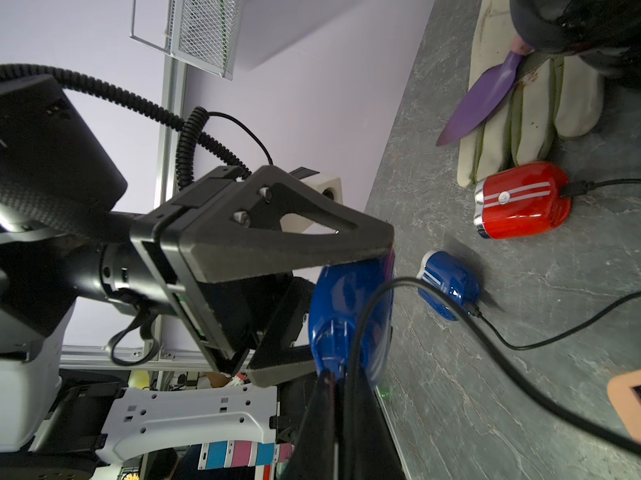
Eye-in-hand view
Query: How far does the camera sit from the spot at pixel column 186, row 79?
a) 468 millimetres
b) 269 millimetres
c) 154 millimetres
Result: a) 468 millimetres
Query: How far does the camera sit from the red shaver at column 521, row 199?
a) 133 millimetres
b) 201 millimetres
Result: b) 201 millimetres
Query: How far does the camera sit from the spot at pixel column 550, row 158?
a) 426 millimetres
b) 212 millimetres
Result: b) 212 millimetres
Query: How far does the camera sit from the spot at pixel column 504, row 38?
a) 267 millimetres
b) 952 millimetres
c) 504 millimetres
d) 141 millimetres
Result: a) 267 millimetres
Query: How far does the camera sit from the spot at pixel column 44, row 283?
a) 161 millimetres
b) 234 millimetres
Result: a) 161 millimetres
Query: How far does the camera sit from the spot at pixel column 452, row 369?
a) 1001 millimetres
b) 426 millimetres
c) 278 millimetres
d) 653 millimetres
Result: c) 278 millimetres
